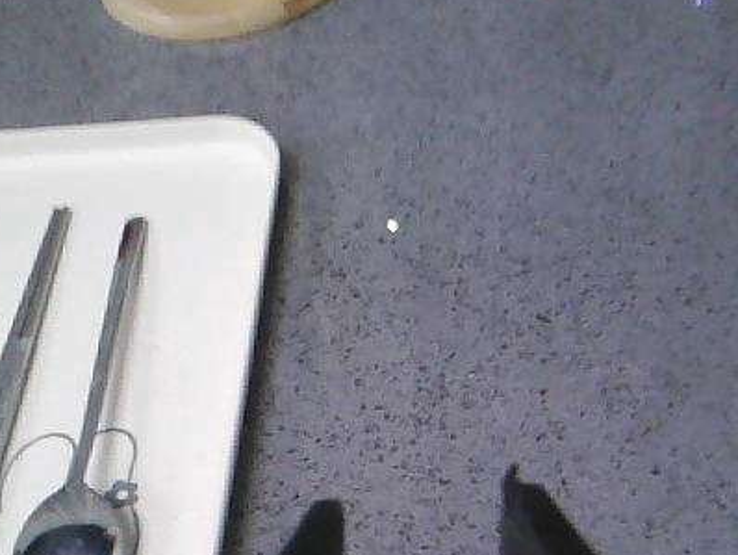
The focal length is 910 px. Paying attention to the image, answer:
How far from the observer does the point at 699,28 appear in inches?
17.76

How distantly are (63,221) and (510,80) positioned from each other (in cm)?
21.8

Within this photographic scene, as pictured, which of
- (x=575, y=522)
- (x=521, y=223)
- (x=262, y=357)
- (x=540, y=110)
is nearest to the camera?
(x=575, y=522)

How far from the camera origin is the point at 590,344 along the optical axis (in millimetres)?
335

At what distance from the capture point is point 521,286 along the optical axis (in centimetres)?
35.8

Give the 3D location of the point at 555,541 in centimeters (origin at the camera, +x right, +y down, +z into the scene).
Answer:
(2.0, 2.8, 9.5)

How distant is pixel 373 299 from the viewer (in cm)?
36.4

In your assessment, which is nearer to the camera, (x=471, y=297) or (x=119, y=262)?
(x=471, y=297)

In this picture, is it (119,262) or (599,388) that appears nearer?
(599,388)

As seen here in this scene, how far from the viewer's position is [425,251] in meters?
0.378

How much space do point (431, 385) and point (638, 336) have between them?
0.079 metres

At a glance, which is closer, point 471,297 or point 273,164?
point 471,297

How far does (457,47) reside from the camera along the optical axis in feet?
1.534

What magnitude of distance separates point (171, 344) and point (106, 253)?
0.210 feet

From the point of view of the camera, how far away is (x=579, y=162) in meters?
0.401

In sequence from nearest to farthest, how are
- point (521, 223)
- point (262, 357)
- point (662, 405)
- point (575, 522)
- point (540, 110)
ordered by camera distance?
point (575, 522) → point (662, 405) → point (262, 357) → point (521, 223) → point (540, 110)

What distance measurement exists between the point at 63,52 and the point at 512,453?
1.120 ft

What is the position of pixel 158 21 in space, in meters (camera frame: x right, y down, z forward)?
(-0.111, -0.136, 0.498)

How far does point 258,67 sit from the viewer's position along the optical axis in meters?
0.477

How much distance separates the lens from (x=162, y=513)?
31.4 centimetres

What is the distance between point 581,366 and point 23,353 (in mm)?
216

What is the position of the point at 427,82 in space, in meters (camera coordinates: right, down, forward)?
(0.029, -0.095, 0.452)

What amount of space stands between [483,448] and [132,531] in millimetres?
122
